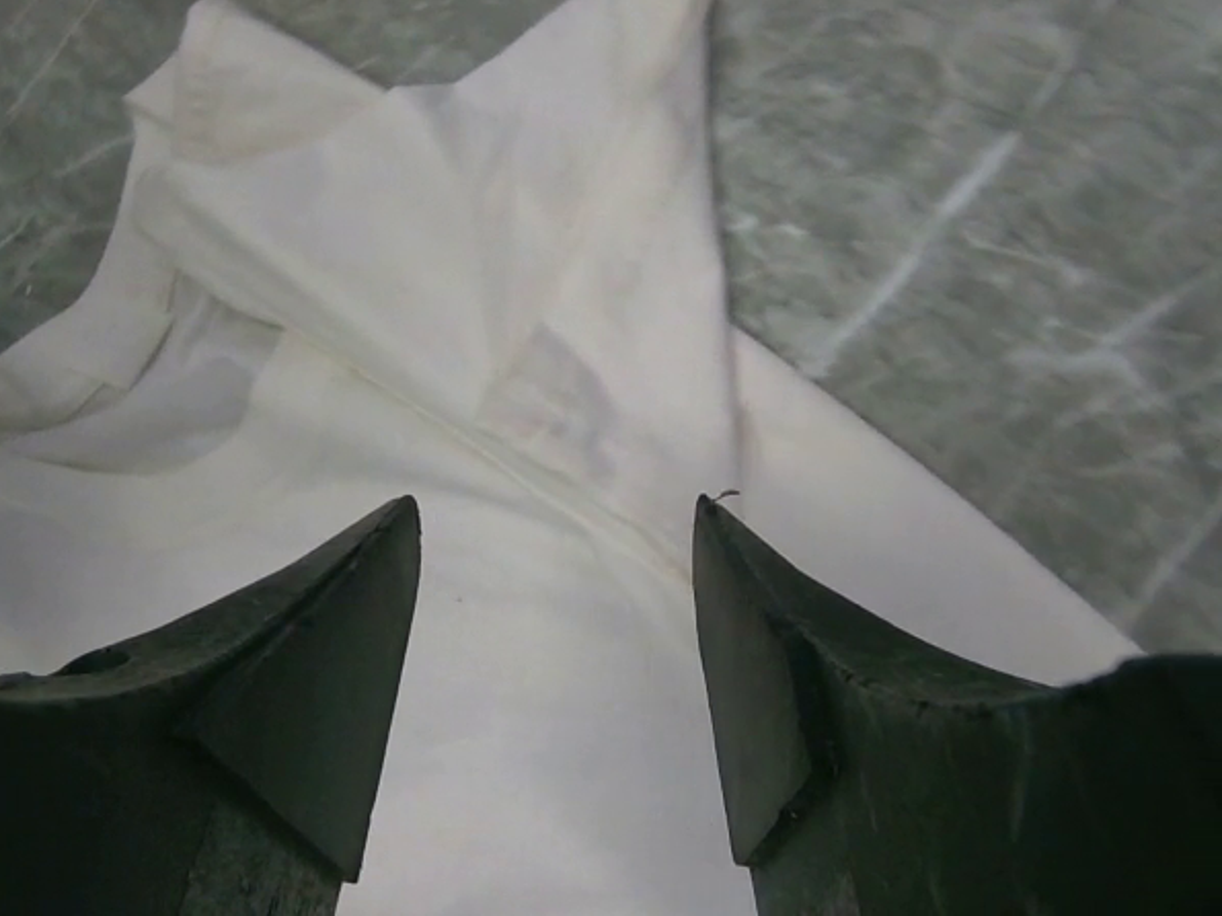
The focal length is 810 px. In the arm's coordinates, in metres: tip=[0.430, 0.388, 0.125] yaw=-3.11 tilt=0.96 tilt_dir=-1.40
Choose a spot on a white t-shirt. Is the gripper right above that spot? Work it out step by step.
White t-shirt: at (366, 294)
Going straight down, the gripper lands at: (633, 501)
Gap right in the image: about -0.080 m
Gap up in the image: about 0.064 m
Image right, in the arm's axes = (cos(yaw), sin(yaw)) = (cos(-3.11), sin(-3.11)) = (-1.000, -0.032)
Image up, in the arm's axes = (-sin(yaw), cos(yaw)) = (0.032, -1.000)
Move = gap right * image right + gap up * image up = -0.080 * (-1.000, -0.032) + 0.064 * (0.032, -1.000) = (0.082, -0.061) m
New position = tip + move = (0.430, 0.388) + (0.082, -0.061) = (0.512, 0.327) m
Length of the move = sqrt(0.082^2 + (-0.061)^2) = 0.102 m
Lined up (within 0.02 m)? 0.102 >= 0.02, so no
